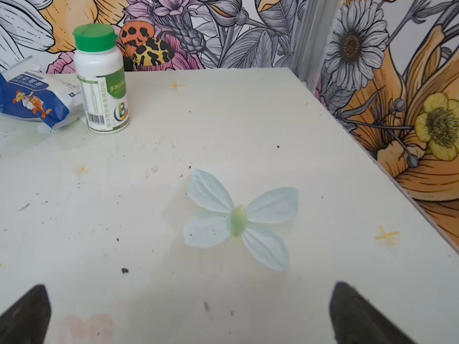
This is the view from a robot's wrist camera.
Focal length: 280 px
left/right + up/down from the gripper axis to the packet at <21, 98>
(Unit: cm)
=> 19.5 cm to the left, then 2.2 cm down.
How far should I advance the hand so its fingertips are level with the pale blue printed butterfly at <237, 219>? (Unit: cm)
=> 12.5 cm.
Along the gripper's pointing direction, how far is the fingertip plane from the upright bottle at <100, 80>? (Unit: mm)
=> 219 mm.
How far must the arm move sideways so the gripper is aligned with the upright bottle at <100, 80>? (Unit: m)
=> 0.094 m to the left.
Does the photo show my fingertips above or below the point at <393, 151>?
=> Below.
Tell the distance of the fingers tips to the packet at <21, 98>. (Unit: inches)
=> 12.2 in.
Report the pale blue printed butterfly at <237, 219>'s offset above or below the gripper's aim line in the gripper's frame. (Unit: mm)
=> 83 mm down.
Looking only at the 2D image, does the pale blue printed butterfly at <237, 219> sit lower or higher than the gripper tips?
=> Higher.
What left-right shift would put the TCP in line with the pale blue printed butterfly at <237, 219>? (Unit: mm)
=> 40 mm to the right.
